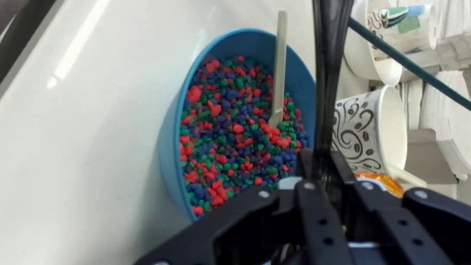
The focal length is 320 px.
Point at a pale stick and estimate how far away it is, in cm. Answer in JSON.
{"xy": [279, 68], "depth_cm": 26.0}
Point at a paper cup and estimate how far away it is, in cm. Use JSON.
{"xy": [364, 129], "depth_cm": 27.8}
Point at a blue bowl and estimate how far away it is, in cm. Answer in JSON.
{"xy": [172, 148], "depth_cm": 18.1}
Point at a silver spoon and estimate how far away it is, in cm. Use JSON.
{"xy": [332, 42], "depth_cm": 15.0}
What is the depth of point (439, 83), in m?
0.330
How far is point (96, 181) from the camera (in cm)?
20.6
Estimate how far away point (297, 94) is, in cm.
29.9
